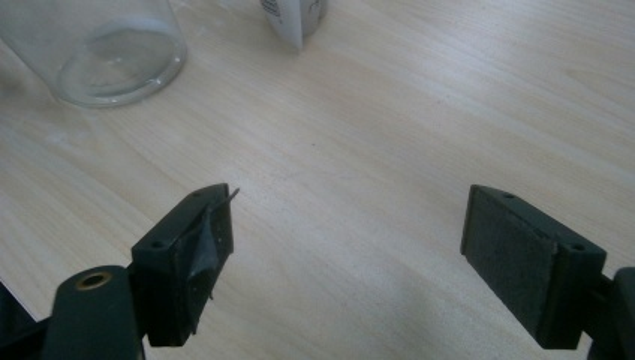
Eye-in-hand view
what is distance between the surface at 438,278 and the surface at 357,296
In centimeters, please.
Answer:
Approximately 3.5 centimetres.
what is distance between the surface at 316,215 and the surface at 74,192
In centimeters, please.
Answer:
Approximately 12.5 centimetres.
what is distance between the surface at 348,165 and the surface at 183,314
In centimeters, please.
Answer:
Approximately 11.3 centimetres.
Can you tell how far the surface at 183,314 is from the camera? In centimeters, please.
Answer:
Approximately 6.6 centimetres.
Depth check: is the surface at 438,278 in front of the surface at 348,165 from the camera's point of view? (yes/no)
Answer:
Yes.
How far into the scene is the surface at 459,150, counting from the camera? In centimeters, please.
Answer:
Approximately 16.8 centimetres.
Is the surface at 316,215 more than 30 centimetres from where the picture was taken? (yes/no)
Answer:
No.
